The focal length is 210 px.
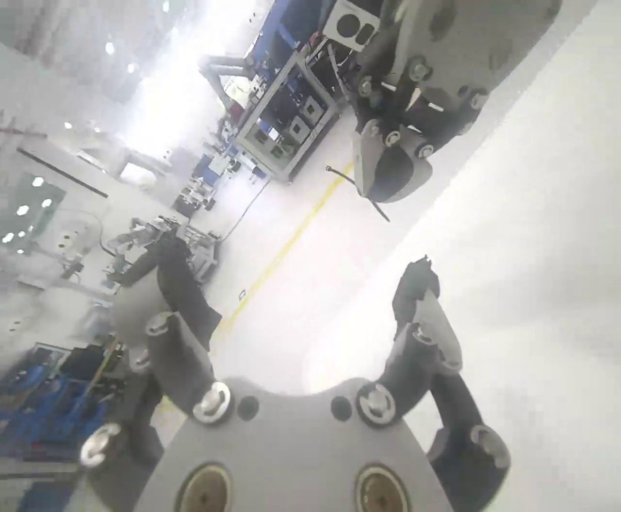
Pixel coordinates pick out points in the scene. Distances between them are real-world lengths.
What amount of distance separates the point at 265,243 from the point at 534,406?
2.684 metres

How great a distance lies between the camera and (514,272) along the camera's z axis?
0.268 meters

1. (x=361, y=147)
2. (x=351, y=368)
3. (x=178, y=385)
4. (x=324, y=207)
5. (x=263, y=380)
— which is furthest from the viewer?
(x=324, y=207)

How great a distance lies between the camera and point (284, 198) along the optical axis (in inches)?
119.74

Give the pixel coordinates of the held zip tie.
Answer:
[340,174]

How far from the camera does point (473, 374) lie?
24.9 cm

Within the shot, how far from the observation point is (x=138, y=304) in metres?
0.077

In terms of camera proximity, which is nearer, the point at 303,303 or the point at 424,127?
the point at 424,127

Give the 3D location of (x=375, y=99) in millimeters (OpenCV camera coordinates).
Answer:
(44, -88, 124)

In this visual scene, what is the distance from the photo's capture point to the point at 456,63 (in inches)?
4.23

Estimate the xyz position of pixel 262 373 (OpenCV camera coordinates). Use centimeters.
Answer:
(-26.6, 86.7, 158.1)

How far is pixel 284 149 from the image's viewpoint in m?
2.978

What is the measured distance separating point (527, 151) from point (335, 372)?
464 mm

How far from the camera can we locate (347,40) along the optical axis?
180mm

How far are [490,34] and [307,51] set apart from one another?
341.0 cm

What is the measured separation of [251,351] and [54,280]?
335.8 centimetres

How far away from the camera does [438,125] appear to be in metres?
0.139

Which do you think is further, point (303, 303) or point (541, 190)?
point (303, 303)
